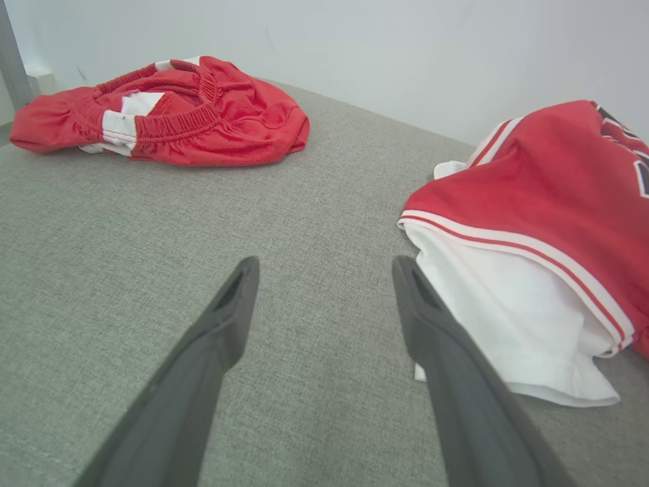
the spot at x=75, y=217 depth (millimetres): 212
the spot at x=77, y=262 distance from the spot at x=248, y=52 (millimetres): 595
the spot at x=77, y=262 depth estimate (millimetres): 191
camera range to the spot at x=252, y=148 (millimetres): 269
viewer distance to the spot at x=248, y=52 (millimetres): 647
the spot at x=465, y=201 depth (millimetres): 239
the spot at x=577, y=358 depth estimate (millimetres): 193
